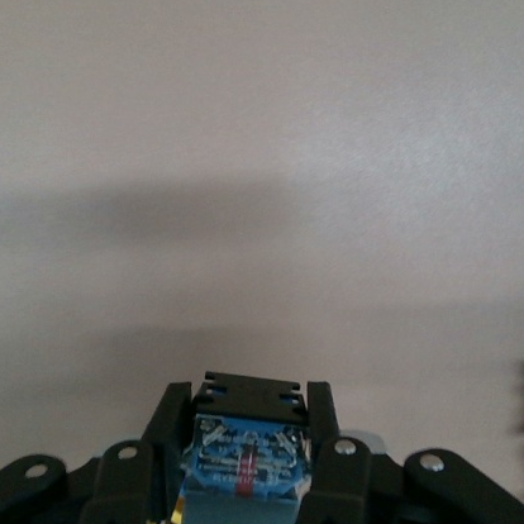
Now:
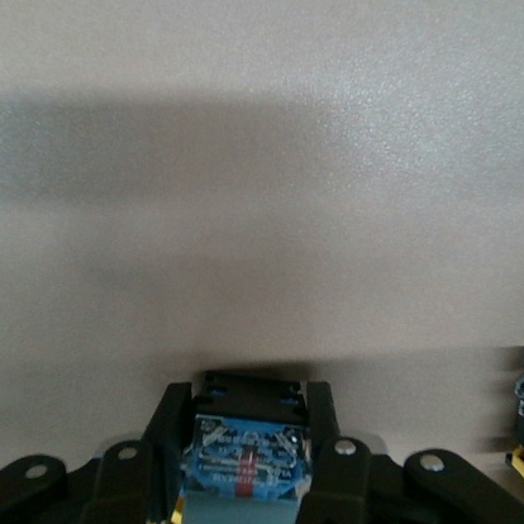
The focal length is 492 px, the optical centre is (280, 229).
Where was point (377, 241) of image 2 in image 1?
[427, 297]
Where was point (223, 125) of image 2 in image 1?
[325, 234]
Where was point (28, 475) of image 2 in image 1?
on the gripper
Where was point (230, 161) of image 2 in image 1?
[331, 255]
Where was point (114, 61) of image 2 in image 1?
[258, 202]
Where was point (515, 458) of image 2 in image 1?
out of view
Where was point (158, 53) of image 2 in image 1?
[284, 195]
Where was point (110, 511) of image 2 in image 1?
on the gripper
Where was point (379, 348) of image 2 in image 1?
[435, 367]
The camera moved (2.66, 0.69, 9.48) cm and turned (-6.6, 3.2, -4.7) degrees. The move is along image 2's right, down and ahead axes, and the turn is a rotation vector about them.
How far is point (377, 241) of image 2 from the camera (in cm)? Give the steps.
Same point in image 1: (427, 297)
Lens distortion: small
Corrected for the turn = (427, 297) rotated by (6.6, -3.2, 4.7) degrees = (393, 250)
Shift in x = 393 - 377 = 16 px
Pixels from centre = 393 - 280 = 113 px
Depth = (focal length * move right - pixels from centre * move ahead) / shift = (492 * 2.66 - 113 * 9.48) / 16 = (1308.72 - 1071.24) / 16 = 237.48 / 16 = 14.8 cm
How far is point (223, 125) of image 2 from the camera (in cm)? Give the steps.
Same point in image 1: (325, 234)
Lens distortion: small
Corrected for the turn = (325, 234) rotated by (6.6, -3.2, 4.7) degrees = (299, 180)
Shift in x = 299 - 223 = 76 px
Pixels from centre = 299 - 280 = 19 px
Depth = (focal length * move right - pixels from centre * move ahead) / shift = (492 * 2.66 - 19 * 9.48) / 76 = (1308.72 - 180.12) / 76 = 1128.6 / 76 = 14.8 cm
